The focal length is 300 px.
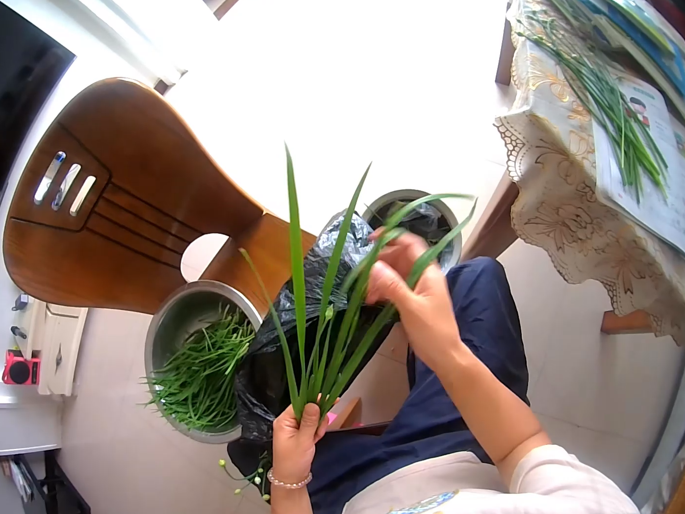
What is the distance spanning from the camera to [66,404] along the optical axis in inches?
52.53

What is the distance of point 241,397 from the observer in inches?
15.10

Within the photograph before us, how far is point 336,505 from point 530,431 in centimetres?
32.4

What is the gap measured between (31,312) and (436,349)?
1906 mm

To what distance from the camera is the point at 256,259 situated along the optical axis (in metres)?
0.65

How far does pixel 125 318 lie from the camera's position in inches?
49.85

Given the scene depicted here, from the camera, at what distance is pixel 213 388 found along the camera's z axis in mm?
526

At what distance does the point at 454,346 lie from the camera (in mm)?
249

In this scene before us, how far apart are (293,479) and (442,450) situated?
0.22 meters

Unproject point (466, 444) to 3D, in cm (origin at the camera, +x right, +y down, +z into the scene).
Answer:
(19.4, 27.0, 35.8)

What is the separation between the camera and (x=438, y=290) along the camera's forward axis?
25.9 centimetres

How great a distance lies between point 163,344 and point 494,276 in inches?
29.27

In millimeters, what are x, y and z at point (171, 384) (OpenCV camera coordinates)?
(-378, 287, 556)

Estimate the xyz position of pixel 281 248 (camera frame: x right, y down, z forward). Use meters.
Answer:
(-0.136, -0.019, 0.664)

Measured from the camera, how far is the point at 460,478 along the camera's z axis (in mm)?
301

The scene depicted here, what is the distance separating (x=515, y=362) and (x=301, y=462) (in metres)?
0.37

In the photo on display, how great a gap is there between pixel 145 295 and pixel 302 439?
467 mm

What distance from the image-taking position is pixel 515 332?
1.499ft
